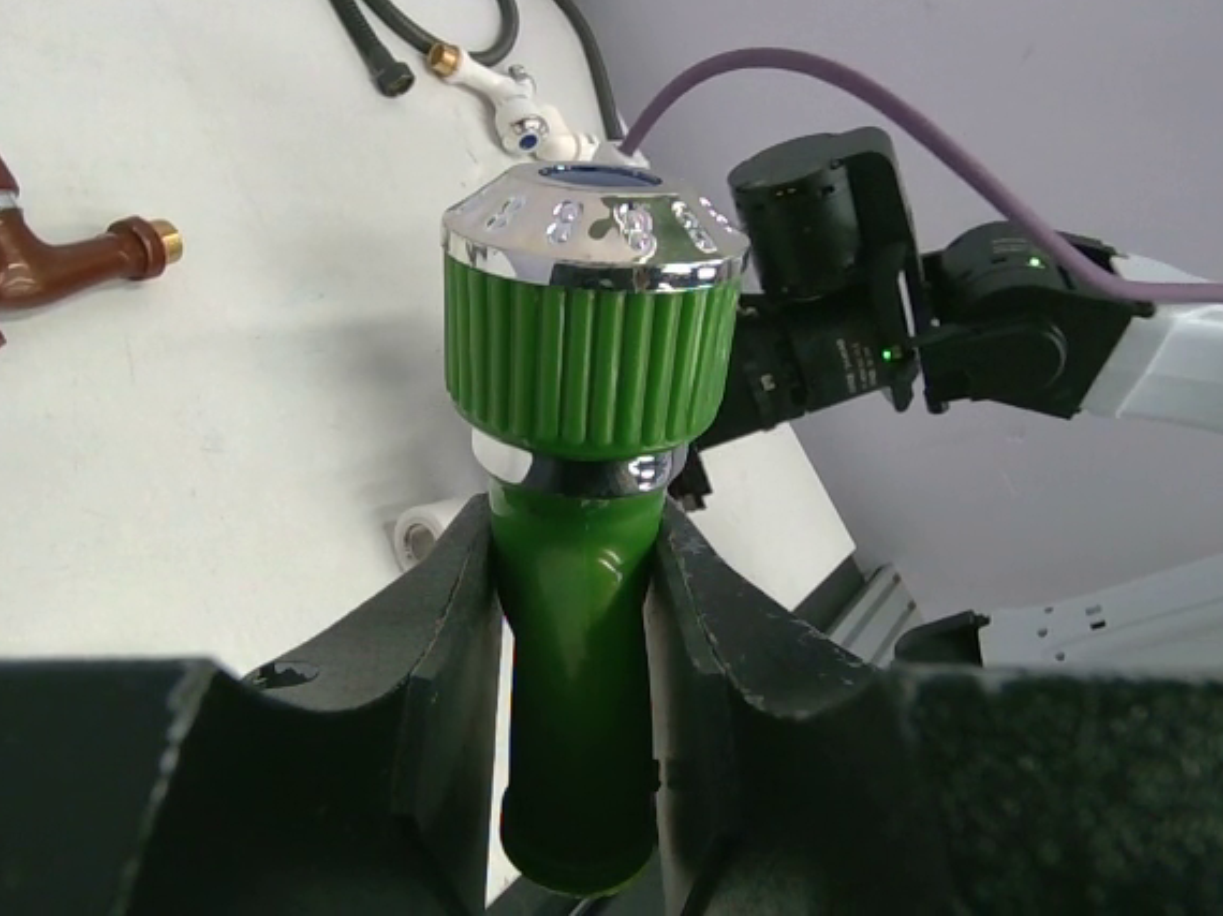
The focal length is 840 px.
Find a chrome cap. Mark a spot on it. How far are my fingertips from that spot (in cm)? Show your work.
Where the fingertips would meet: at (577, 511), depth ≈ 14.9 cm
Chrome cap: at (573, 224), depth ≈ 9.6 cm
Ahead = object depth − fingertip depth = 9.6 − 14.9 = -5.3 cm
Right of the fingertips ≈ 0.0 cm
Down from the fingertips ≈ -3.9 cm
Total distance = √(ahead² + right² + down²) = √((-5.3)² + 0.0² + (-3.9)²) = 6.6 cm
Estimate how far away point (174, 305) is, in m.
0.379
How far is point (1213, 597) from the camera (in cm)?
42.6
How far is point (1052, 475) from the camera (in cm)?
75.3
